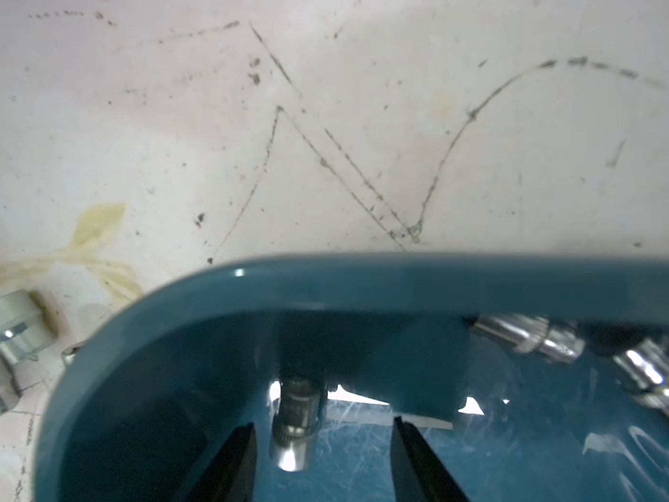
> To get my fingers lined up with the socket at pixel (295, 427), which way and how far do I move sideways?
0.9 centimetres to the left.
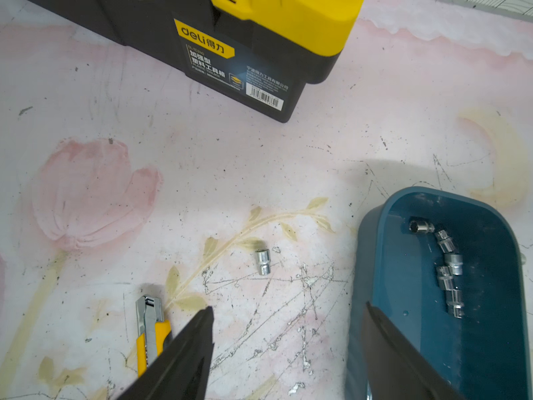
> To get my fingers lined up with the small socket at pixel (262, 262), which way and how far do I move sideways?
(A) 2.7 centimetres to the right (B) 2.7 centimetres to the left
(B) 2.7 centimetres to the left
